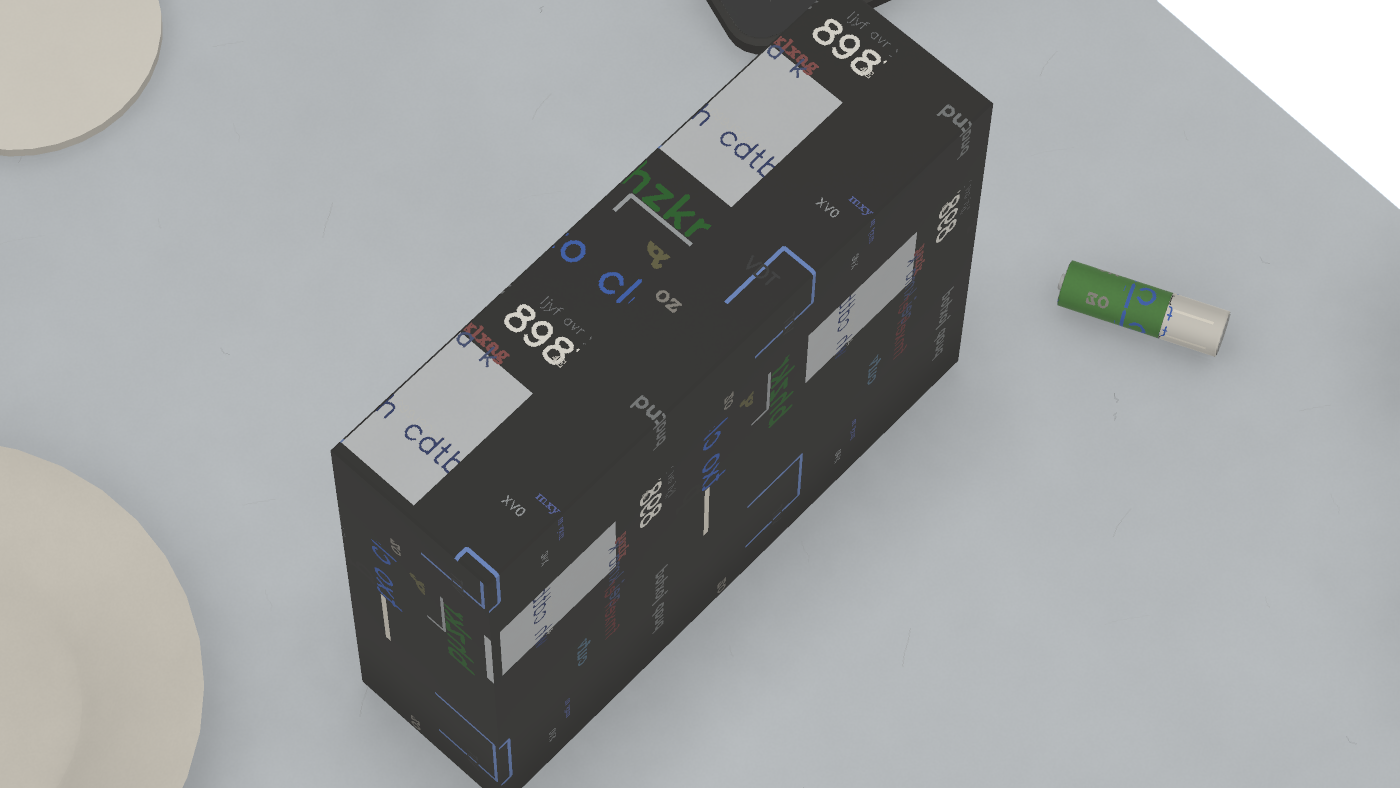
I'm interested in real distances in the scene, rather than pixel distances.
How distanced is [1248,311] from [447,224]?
243 millimetres

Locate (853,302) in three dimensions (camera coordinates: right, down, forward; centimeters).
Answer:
(4.2, -2.5, 124.8)

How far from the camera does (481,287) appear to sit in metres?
1.376

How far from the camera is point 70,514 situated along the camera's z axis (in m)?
1.325

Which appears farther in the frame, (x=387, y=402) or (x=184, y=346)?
(x=184, y=346)

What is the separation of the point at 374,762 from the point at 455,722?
0.043 meters

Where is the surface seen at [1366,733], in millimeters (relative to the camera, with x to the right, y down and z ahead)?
(191, 97, 1314)

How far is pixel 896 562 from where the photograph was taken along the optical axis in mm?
1337

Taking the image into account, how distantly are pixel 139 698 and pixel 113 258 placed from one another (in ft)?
0.490

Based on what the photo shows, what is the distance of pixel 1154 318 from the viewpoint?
136.0cm

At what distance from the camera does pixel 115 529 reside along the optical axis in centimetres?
132.2

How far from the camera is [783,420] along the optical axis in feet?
4.162

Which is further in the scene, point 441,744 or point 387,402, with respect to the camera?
point 441,744

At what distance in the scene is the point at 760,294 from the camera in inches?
47.31

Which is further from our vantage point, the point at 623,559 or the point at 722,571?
the point at 722,571

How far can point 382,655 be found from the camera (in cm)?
128.2

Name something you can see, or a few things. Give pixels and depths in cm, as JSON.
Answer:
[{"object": "box", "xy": [662, 391], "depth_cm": 118.9}]

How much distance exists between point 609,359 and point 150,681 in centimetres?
19.6
